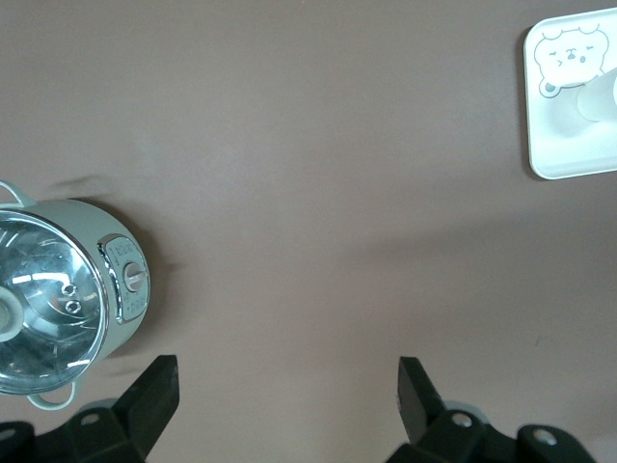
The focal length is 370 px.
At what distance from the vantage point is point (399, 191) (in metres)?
0.561

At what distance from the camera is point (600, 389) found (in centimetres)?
60.3

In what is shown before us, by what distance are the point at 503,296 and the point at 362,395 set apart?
278 millimetres

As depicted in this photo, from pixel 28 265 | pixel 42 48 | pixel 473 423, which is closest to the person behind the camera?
pixel 473 423

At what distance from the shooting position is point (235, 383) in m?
0.617

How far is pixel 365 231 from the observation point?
1.876 feet

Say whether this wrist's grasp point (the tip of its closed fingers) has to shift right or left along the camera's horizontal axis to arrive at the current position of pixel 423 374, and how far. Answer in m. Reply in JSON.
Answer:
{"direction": "right", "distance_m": 0.050}

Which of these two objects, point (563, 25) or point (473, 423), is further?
point (563, 25)

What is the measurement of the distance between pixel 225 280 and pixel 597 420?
2.135ft

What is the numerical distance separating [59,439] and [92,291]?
483mm

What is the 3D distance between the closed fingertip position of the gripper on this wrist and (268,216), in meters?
0.421

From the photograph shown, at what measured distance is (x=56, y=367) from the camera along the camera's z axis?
1.627 feet

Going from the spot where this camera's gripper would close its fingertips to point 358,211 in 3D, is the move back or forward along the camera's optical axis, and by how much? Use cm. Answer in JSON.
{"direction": "forward", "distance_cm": 40.3}

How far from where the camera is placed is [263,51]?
535mm

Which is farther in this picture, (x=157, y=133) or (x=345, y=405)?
(x=345, y=405)

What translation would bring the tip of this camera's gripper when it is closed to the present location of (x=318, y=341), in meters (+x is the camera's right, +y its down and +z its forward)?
(0.022, 0.109, 0.437)

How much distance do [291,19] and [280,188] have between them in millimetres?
240

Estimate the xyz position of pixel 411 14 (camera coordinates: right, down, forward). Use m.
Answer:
(0.141, -0.312, 0.523)

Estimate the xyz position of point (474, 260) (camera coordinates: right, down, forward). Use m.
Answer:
(0.252, 0.039, 0.575)

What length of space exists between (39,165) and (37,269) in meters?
0.172

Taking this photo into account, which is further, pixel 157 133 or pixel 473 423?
pixel 157 133

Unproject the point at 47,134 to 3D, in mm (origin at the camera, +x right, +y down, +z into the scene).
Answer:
(-399, -153, 560)

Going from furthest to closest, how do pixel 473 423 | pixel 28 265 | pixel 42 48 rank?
pixel 42 48, pixel 28 265, pixel 473 423

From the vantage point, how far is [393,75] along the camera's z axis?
53.6 cm

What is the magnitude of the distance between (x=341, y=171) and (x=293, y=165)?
72mm

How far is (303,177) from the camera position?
562mm

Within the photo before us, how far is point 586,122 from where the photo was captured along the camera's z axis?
539mm
